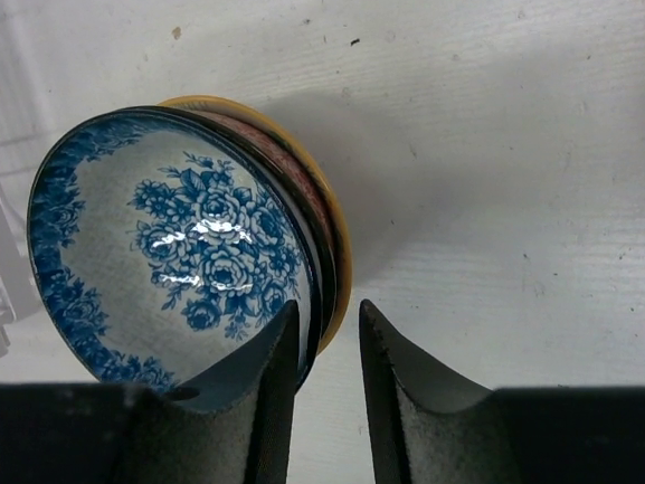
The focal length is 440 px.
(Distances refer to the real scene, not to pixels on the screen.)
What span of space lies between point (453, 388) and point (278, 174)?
8.0 centimetres

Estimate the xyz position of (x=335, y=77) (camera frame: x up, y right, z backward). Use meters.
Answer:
(0.072, 0.006, -0.193)

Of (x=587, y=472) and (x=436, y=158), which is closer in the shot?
(x=587, y=472)

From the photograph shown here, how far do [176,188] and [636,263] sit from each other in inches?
7.40

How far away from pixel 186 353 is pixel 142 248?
50mm

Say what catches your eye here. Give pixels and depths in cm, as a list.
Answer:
- table (527, 140): 17.1 cm
- blue bowl (180, 253): 19.9 cm

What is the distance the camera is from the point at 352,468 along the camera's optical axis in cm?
25.8

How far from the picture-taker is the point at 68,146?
0.149 meters

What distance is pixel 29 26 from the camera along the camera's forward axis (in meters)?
0.253

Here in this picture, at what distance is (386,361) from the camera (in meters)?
0.091

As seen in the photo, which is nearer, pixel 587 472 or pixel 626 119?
pixel 587 472

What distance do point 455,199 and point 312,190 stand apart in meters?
0.076

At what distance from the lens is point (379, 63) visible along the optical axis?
184 millimetres

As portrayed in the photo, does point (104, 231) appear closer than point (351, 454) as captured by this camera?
Yes

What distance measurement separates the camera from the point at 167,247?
19.9 cm

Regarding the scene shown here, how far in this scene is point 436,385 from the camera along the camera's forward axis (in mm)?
78

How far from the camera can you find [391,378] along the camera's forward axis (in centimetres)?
8.3

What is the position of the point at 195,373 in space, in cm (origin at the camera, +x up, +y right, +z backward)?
(-5.7, -5.5, -19.0)
